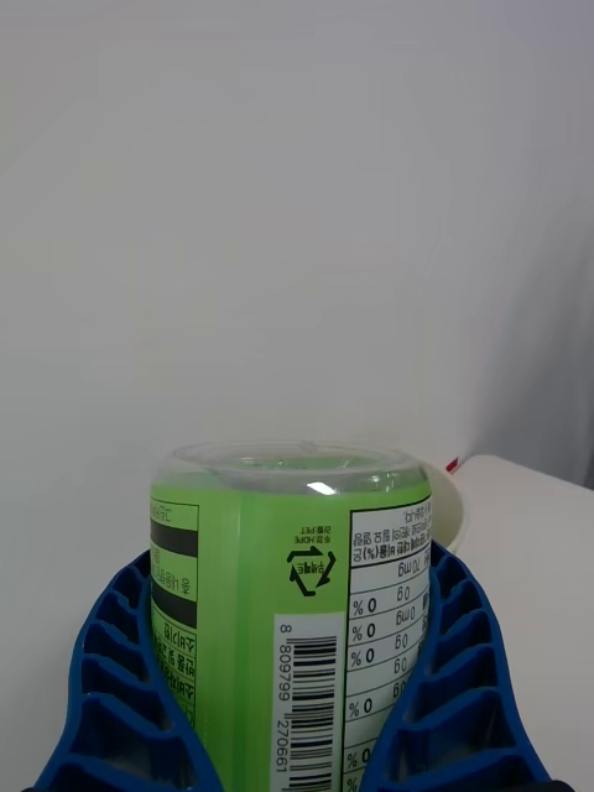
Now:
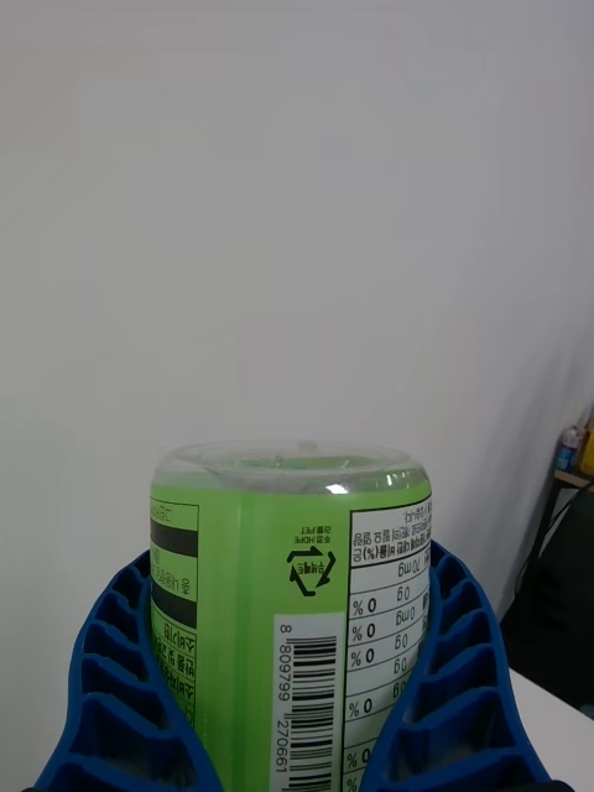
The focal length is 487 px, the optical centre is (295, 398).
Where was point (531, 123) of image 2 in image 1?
out of view
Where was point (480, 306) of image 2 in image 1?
[496, 162]
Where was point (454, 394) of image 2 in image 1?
[481, 243]
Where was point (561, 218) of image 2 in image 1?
[576, 72]
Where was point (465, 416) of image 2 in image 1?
[496, 265]
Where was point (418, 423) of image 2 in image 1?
[449, 267]
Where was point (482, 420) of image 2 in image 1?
[513, 269]
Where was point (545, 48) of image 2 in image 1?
out of view
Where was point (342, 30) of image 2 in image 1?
out of view
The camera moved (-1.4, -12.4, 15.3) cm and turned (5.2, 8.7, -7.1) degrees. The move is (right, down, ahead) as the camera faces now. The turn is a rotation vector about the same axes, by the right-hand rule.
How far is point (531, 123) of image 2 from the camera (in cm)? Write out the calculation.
Match in image 1: out of view, so can't triangulate
Depth by eye ≈ 57.9 cm
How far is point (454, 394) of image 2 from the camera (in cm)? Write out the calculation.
Match in image 1: (481, 243)
Lens distortion: small
Corrected for the turn = (481, 243) rotated by (-5.2, -8.7, 7.1) degrees = (411, 314)
Disparity in y = 314 - 394 = -80 px
Pixels from centre = 314 - 398 = -84 px
Depth = (focal length × move down - pixels from centre × move ahead) / disparity = (487 × (-12.4) - (-84) × 15.3) / (-80) = (-6038.8 - (-1285.2)) / (-80) = -4753.6 / (-80) = 59.4 cm
